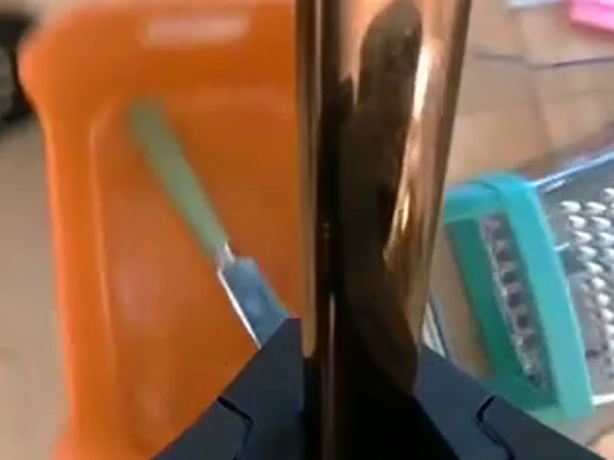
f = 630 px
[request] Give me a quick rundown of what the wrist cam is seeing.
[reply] A shiny copper-toned object fills the middle of the view, right by the dark gripper. Behind it, an orange tray or board has a green-handled knife on it, and a teal-framed grater sits off to the right. The background is blurry.
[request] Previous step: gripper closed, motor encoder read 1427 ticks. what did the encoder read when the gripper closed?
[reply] 1427 ticks
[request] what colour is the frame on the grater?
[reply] It's teal.
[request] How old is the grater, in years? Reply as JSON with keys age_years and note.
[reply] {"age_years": null, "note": "can't tell the grater's age from a photo"}
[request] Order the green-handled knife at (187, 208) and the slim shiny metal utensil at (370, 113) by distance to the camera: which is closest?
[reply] The slim shiny metal utensil.
